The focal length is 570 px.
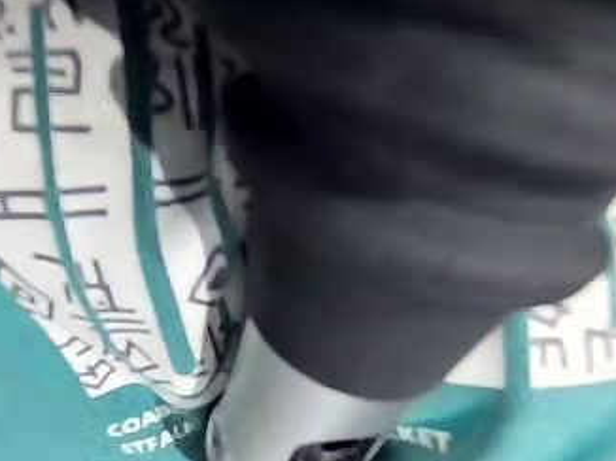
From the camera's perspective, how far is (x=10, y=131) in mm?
71

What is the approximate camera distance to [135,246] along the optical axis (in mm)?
76

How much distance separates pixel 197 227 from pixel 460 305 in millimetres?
34

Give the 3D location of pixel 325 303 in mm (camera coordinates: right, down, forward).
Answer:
(2, 9, 72)

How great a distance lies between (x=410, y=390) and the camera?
8.0 cm

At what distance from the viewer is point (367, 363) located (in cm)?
7.7

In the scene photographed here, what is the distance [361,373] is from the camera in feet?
0.255

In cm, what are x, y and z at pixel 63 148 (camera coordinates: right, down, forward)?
(-3.2, -1.1, 7.2)

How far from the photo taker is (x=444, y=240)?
0.064 metres

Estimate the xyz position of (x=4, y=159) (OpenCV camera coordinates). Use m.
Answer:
(-0.040, -0.010, 0.072)

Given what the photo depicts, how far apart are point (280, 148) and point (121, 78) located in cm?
2.5

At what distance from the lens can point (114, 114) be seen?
73 mm

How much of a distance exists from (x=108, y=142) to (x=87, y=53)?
1.2 centimetres

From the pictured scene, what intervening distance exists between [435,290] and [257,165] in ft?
0.081

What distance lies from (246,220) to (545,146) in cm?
3.5

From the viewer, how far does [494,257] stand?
0.067m

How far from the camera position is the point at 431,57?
5.5 centimetres
